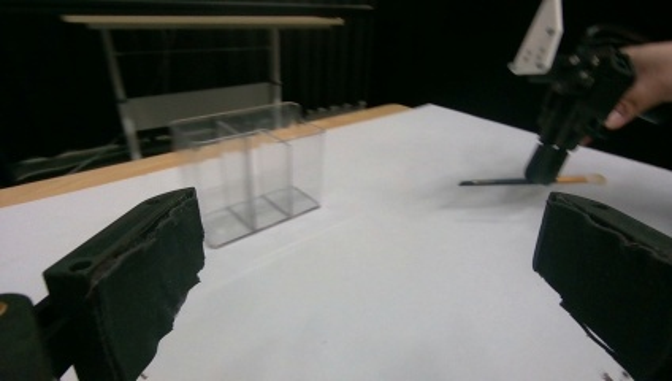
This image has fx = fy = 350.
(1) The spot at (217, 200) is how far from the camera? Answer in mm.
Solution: 291
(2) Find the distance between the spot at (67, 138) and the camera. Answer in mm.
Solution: 1833
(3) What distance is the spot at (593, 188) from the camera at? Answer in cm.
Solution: 45.0
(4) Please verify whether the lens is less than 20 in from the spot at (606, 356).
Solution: Yes
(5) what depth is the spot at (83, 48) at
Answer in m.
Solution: 1.697
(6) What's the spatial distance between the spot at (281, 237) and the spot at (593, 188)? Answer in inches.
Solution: 16.2
